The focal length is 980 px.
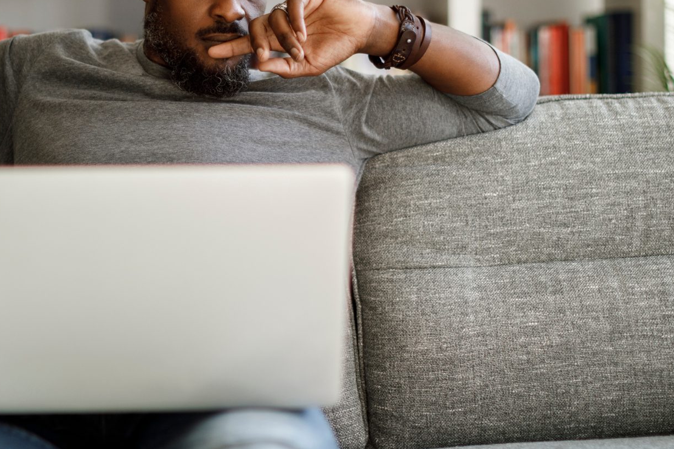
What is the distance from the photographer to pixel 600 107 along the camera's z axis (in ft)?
5.12

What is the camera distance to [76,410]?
90 cm

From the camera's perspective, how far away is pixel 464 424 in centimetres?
138

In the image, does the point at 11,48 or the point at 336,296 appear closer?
the point at 336,296

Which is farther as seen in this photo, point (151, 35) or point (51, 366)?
point (151, 35)

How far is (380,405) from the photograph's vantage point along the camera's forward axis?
4.58 ft

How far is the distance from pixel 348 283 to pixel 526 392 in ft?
0.95

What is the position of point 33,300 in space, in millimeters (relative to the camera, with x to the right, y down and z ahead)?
(-263, 66, 851)

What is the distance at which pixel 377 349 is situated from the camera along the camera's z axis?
4.64ft

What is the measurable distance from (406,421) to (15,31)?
2080 mm

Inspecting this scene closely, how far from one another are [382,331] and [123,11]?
1.94 metres

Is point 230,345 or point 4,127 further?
point 4,127

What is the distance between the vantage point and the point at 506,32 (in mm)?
2983

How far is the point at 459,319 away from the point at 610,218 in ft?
0.94

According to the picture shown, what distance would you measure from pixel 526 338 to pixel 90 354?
2.38ft

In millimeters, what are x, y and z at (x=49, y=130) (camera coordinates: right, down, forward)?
(-425, -139, 1433)

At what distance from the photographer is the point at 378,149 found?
1513 mm

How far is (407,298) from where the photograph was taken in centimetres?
142

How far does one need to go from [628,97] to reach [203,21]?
0.69 metres

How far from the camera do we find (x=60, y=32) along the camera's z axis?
1620 mm

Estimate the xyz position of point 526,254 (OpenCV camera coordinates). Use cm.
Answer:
(28, 4, 147)
